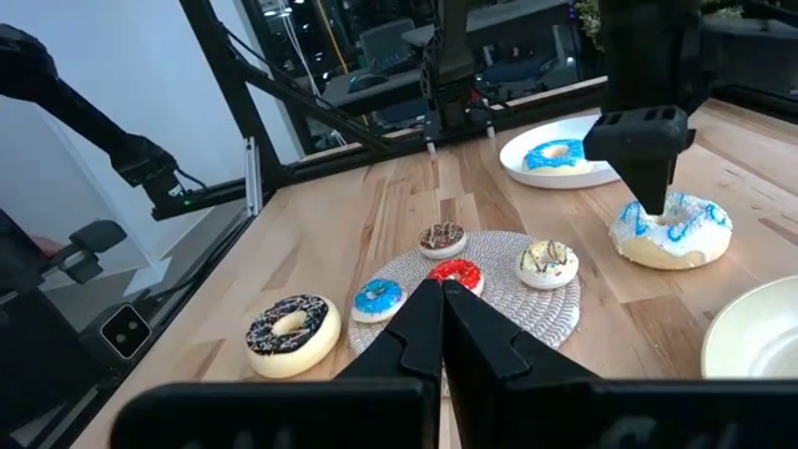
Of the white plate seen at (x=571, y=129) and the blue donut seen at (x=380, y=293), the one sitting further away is the white plate.
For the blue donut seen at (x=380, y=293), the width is four centimetres.
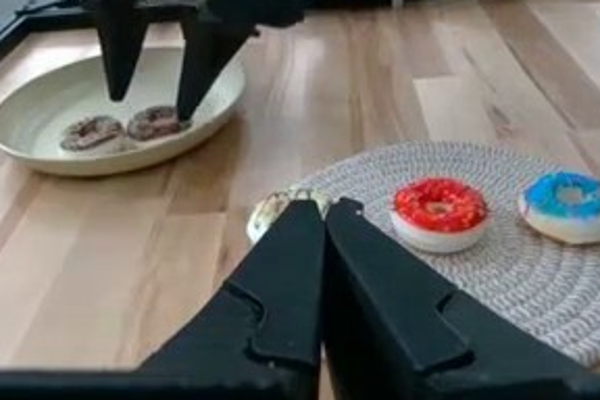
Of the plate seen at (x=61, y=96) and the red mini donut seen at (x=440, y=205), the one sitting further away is the plate.
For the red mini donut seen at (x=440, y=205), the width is five centimetres.
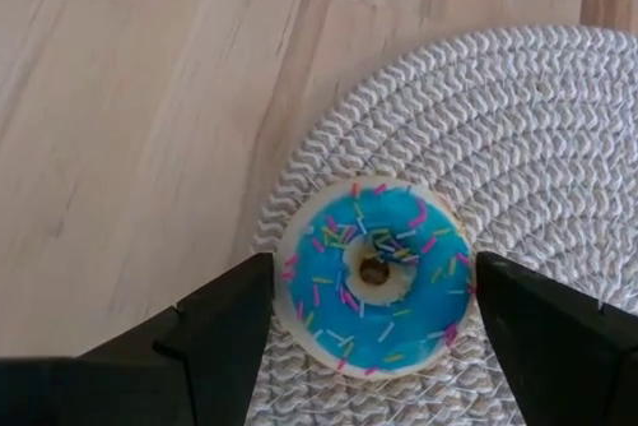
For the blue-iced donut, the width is four centimetres.
